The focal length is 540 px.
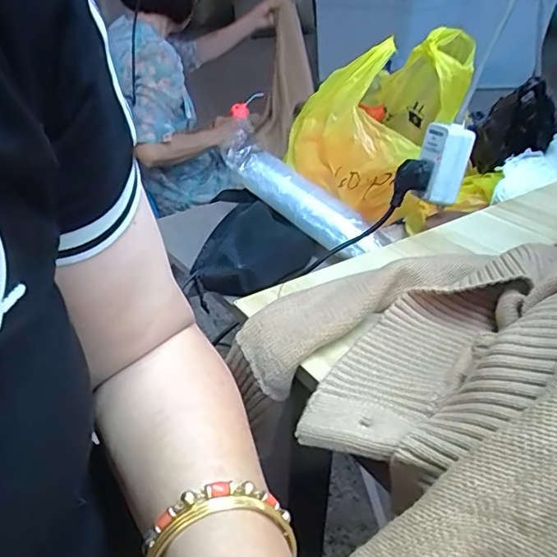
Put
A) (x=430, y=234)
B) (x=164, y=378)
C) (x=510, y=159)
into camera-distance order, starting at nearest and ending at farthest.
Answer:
(x=164, y=378) < (x=430, y=234) < (x=510, y=159)

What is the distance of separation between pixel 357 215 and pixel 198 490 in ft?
2.067

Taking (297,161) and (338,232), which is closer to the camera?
(338,232)

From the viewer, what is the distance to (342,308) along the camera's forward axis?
1.252 feet

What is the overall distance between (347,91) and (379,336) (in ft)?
1.730

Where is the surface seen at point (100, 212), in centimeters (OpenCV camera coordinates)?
(-7.6, -2.8, 23.0)

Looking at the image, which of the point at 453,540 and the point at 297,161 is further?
the point at 297,161

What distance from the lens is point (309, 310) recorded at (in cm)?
38.6

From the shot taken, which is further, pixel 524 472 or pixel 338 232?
pixel 338 232

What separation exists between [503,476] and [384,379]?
0.408 feet

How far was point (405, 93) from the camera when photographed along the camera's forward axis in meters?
0.903

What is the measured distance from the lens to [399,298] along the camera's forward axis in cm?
40.6

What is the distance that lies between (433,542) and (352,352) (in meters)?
0.153

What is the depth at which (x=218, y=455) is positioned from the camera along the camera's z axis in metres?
0.233

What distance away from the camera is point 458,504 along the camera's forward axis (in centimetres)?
23.3

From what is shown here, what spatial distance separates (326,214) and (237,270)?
16.4 cm

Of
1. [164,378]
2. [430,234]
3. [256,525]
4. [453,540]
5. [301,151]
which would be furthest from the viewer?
[301,151]

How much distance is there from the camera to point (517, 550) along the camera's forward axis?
0.222 m

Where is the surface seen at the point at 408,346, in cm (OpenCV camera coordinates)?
(9.0, 4.7, 37.2)

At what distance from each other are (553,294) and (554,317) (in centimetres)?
2.7

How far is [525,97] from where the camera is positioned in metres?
0.720

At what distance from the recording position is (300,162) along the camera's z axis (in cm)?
88.4

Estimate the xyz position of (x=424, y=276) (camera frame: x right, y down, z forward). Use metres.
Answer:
(0.111, -0.002, 0.412)
